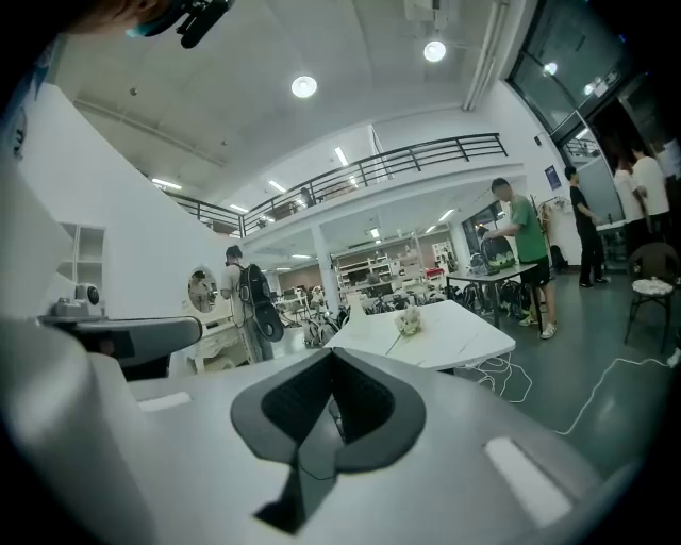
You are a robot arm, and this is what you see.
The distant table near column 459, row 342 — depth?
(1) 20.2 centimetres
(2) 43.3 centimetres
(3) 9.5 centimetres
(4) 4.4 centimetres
2

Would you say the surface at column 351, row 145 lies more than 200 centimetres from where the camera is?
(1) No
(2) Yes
2

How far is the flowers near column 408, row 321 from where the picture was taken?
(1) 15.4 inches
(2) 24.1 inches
2

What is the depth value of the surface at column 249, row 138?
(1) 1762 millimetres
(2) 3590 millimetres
2

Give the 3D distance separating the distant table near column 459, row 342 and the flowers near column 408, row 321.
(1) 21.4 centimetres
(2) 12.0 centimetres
1

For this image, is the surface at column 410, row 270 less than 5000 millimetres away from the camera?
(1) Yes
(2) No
1

